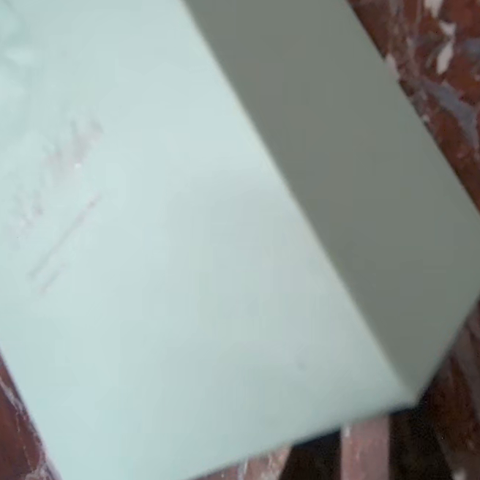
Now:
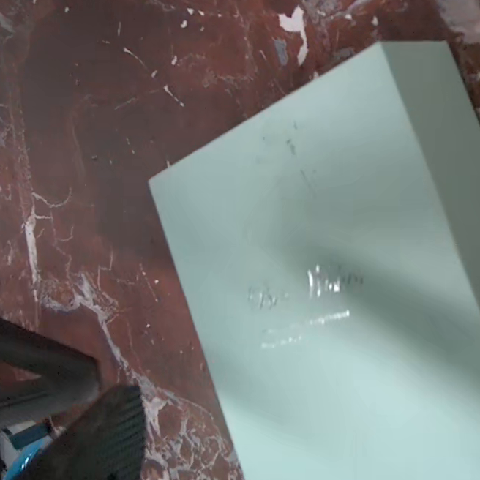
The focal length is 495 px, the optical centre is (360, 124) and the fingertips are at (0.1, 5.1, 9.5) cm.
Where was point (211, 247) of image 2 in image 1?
out of view
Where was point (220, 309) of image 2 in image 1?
out of view
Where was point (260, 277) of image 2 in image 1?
[11, 187]
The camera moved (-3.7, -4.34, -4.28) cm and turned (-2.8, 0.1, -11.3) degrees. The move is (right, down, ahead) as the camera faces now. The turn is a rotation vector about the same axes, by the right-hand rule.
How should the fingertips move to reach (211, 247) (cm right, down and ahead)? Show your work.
Same point in image 1: out of view, so can't triangulate
Estimated depth ≈ 14.1 cm
Right of the camera ≈ -4.3 cm
Down from the camera ≈ 3.3 cm
From the fingertips = (right, down, depth) − fingertips = (-4.3, 3.3, 14.1) − (0.1, 5.1, 9.5) = (-4.4, -1.8, 4.6) cm
Between the fingers? no
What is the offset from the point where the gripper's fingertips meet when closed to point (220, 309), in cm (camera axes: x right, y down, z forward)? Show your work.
Same point in image 1: out of view, so can't triangulate
Estimated depth ≈ 14.2 cm
Right of the camera ≈ -4.0 cm
Down from the camera ≈ 4.9 cm
From the fingertips = (right, down, depth) − fingertips = (-4.0, 4.9, 14.2) − (0.1, 5.1, 9.5) = (-4.1, -0.2, 4.7) cm
Between the fingers? no
